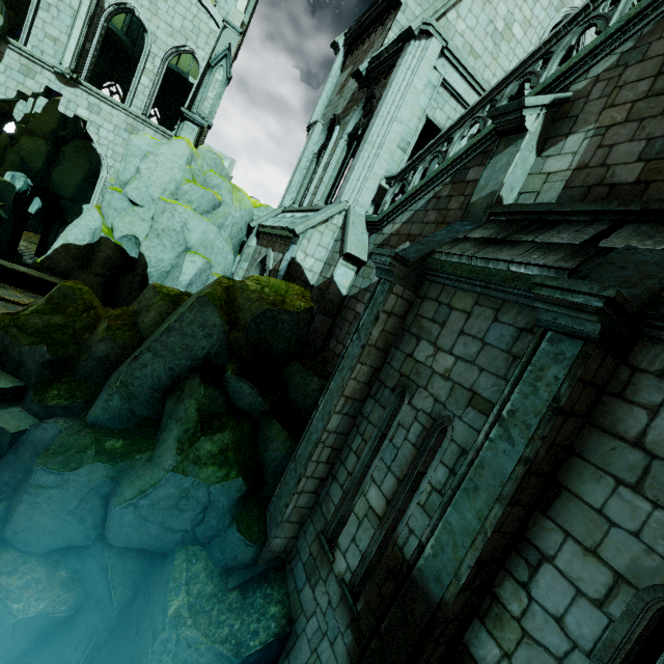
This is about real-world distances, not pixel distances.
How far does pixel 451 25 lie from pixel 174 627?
52.0 ft

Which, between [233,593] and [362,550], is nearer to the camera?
[362,550]

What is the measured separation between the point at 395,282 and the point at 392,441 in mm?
2578

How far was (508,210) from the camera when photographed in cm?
554

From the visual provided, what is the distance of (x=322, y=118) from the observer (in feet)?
53.4

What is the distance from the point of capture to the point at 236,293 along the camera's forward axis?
786 cm

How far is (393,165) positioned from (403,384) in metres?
7.73

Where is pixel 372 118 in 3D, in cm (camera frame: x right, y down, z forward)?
(124, -647, 1008)

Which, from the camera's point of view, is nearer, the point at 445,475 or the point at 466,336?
the point at 445,475

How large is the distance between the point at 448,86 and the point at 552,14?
16.3 ft

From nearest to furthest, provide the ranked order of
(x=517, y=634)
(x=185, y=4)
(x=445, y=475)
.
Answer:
(x=517, y=634), (x=445, y=475), (x=185, y=4)

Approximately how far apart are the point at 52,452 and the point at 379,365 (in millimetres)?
6261

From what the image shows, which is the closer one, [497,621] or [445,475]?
[497,621]

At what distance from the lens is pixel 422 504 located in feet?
14.6

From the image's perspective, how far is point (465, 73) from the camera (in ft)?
33.5

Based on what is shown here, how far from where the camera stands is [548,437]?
119 inches

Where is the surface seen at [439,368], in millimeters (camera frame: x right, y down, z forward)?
(1599, 549, 4945)

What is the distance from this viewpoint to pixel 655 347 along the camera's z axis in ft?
9.89

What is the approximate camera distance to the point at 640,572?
8.66 feet

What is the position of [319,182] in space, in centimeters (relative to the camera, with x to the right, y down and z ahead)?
(-53, -611, 1353)

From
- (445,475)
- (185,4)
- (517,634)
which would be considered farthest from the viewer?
(185,4)

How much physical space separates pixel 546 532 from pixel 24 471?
856 centimetres

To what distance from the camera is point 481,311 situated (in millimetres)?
4652
